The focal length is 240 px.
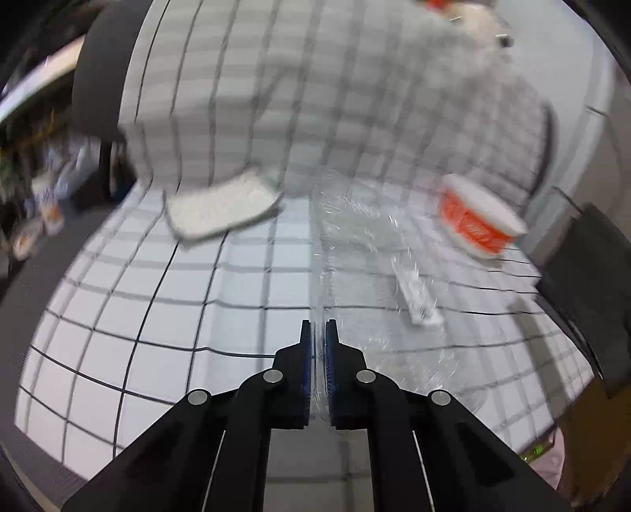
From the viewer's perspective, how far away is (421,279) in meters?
0.22

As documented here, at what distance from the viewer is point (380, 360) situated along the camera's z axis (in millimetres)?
148

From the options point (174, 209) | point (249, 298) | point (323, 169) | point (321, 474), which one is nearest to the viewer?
point (321, 474)

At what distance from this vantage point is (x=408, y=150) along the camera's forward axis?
29.4 cm

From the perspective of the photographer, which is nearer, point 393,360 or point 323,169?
point 393,360

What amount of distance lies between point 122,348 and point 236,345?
8.5 cm

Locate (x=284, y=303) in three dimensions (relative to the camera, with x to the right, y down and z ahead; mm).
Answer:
(-24, 25, 173)

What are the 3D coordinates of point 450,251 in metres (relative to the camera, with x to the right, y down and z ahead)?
(0.172, -0.022, 0.281)

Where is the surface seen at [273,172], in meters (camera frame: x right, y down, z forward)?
(-0.055, -0.120, 0.285)

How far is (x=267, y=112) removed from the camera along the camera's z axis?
0.733ft

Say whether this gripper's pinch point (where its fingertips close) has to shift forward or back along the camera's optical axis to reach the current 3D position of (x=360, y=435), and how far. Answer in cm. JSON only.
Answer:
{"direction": "back", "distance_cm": 2.0}

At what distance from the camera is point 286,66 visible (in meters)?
0.19

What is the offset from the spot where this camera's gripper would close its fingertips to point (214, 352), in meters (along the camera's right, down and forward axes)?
(-0.065, 0.018, 0.006)

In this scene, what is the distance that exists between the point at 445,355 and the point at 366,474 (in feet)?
0.35

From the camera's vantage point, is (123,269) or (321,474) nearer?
(321,474)

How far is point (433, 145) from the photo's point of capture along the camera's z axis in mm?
288

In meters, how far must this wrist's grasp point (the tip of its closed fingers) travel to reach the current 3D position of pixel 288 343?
0.03

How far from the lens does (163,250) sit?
0.636 ft

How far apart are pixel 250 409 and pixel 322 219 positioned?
8.83 inches

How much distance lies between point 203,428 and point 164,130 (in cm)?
30.0

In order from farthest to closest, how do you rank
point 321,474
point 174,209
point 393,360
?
point 174,209 → point 393,360 → point 321,474

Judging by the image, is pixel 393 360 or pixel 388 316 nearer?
pixel 393 360

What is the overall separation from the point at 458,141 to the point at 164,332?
0.42 m

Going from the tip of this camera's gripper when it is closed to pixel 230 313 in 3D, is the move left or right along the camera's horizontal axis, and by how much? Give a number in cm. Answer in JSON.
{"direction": "left", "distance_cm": 6.1}

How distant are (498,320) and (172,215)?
1.200 feet

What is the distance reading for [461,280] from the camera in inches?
9.34

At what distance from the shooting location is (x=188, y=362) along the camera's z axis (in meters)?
0.13
